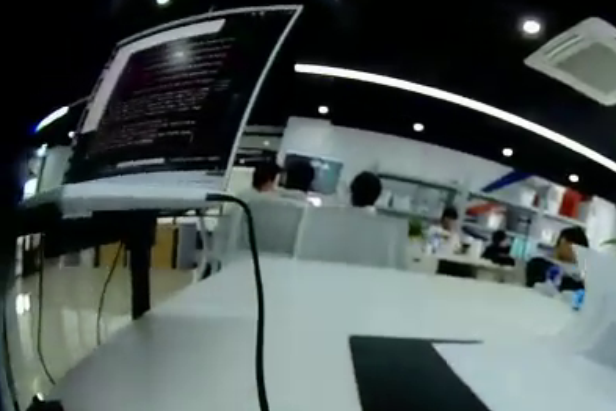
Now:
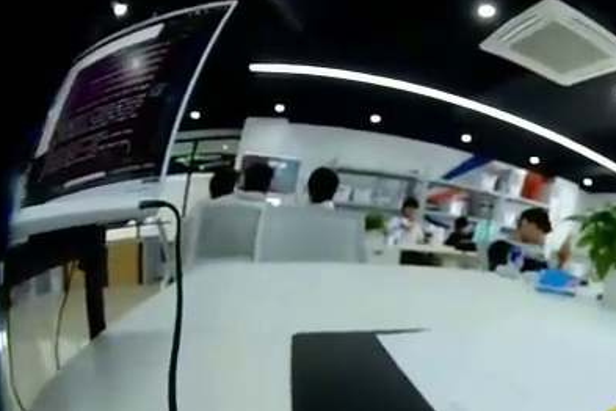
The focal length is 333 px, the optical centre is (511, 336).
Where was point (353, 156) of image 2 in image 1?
[394, 162]
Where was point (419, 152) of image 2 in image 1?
[459, 163]
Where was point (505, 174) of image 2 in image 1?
[544, 190]
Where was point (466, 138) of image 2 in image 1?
[507, 152]
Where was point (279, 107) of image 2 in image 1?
[323, 109]
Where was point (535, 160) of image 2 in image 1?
[574, 178]
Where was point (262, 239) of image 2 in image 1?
[303, 237]
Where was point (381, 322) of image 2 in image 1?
[431, 331]
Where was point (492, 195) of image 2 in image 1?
[531, 210]
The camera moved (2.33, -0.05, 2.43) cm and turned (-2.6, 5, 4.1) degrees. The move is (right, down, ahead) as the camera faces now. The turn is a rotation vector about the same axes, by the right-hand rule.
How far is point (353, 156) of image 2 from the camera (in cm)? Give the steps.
In image 1: (394, 162)
Lens distortion: too large to triangulate
Depth ≈ 412.8 cm
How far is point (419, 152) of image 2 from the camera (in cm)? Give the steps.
In image 1: (459, 163)
Lens distortion: too large to triangulate
Depth ≈ 478.8 cm
